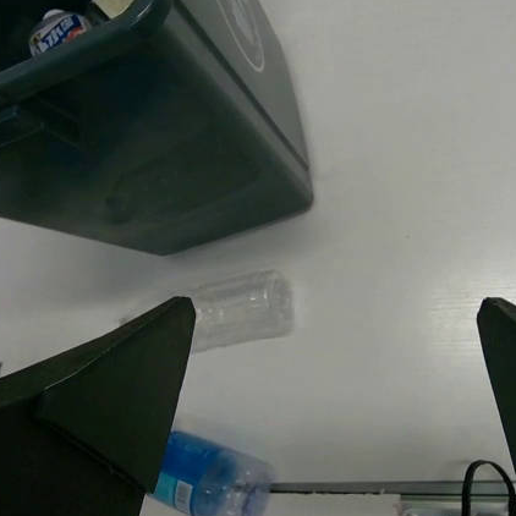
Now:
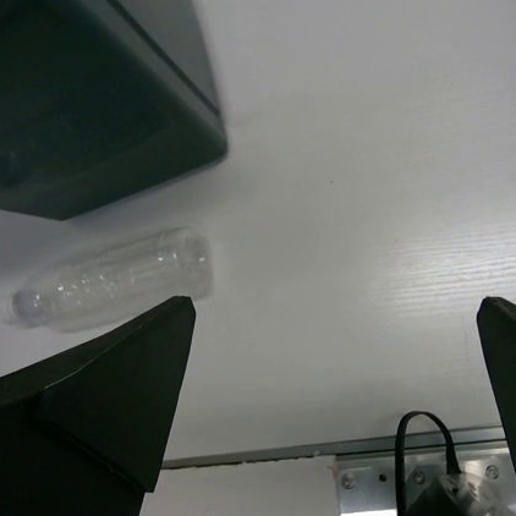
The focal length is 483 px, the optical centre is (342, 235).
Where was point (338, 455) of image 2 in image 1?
[402, 494]
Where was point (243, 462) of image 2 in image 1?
[314, 492]
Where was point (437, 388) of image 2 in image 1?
[501, 438]
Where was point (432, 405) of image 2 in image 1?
[495, 455]
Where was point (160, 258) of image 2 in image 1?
[248, 296]
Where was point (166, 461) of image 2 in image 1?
[243, 484]
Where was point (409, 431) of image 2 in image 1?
[475, 478]
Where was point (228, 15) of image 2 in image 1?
[319, 80]
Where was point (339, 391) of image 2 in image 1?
[407, 434]
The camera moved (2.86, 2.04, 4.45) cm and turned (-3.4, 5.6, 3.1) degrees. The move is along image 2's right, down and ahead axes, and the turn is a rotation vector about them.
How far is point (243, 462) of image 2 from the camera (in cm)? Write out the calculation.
Same point in image 1: (314, 492)
Lens distortion: small
With the camera's turn undone = (314, 492) rotated by (3.4, -5.6, -3.1) degrees = (281, 461)
Parallax in x = 281 − 243 = 38 px
Pixels from centre = 281 − 342 = -61 px
Depth = (focal length × move right − pixels from centre × move ahead) ÷ parallax = (483 × 2.86 − (-61) × 4.45) ÷ 38 = (1381.38 − (-271.45)) ÷ 38 = 1652.83 ÷ 38 = 43.5 cm
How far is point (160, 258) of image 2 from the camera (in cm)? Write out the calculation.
Same point in image 1: (248, 296)
Lens distortion: small
With the camera's turn undone = (248, 296) rotated by (3.4, -5.6, -3.1) degrees = (201, 275)
Parallax in x = 201 − 160 = 41 px
Pixels from centre = 201 − 342 = -141 px
Depth = (focal length × move right − pixels from centre × move ahead) ÷ parallax = (483 × 2.86 − (-141) × 4.45) ÷ 41 = (1381.38 − (-627.45)) ÷ 41 = 2008.83 ÷ 41 = 49.0 cm
